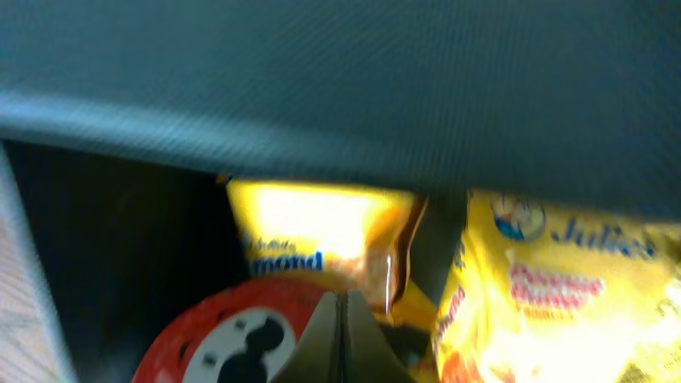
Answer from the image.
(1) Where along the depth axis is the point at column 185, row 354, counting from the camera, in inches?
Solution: 4
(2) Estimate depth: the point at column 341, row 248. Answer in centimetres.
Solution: 12
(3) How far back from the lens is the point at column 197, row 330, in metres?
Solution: 0.10
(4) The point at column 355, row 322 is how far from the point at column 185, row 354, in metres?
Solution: 0.06
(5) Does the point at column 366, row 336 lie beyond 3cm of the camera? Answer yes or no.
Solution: Yes.
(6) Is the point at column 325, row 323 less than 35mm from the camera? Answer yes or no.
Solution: No.
